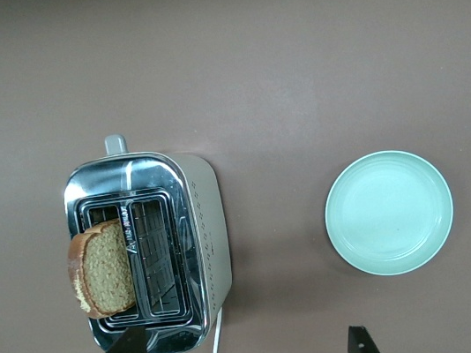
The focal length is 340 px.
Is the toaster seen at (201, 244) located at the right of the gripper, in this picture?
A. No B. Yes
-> A. No
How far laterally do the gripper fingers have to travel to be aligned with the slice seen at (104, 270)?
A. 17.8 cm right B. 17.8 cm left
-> B. 17.8 cm left
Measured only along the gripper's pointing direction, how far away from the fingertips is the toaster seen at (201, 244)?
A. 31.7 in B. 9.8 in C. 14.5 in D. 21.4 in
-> B. 9.8 in
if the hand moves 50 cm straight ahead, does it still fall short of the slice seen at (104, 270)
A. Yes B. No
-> B. No
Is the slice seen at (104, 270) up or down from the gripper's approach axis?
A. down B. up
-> A. down
